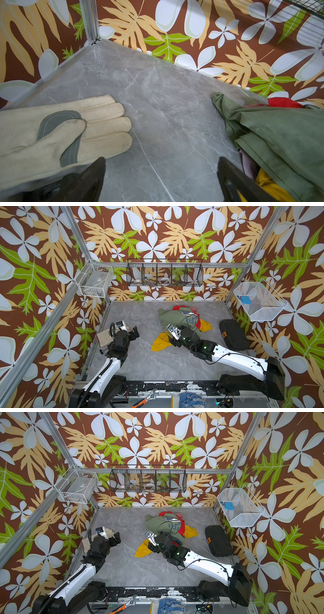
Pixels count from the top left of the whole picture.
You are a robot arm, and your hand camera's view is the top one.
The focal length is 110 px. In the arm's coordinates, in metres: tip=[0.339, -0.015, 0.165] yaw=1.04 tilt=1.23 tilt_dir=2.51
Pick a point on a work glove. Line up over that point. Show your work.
Work glove: pixel (61, 131)
Where the gripper would land: (136, 190)
Gap right in the image ≈ -0.150 m
Gap up in the image ≈ 0.076 m
Image right, in the arm's axes = (cos(yaw), sin(yaw)) = (cos(1.04), sin(1.04)) = (0.506, 0.862)
Image up, in the arm's axes = (-sin(yaw), cos(yaw)) = (-0.862, 0.506)
Move = gap right × image right + gap up × image up = -0.150 × (0.506, 0.862) + 0.076 × (-0.862, 0.506) = (-0.141, -0.091) m
New position = tip + move = (0.339, -0.015) + (-0.141, -0.091) = (0.198, -0.106) m
Length of the move = √((-0.141)² + (-0.091)²) = 0.168 m
Already lined up (within 0.02 m)? 0.168 ≥ 0.02, so no
